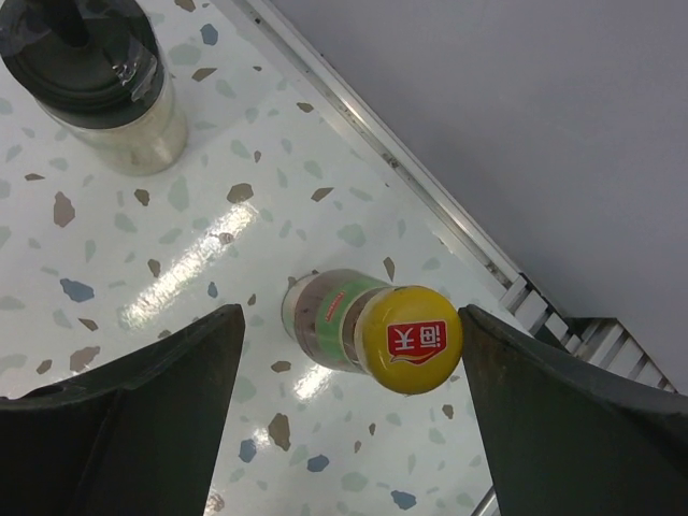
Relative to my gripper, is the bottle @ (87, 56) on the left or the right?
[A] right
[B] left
B
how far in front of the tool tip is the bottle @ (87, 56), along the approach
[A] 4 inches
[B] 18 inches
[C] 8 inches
A
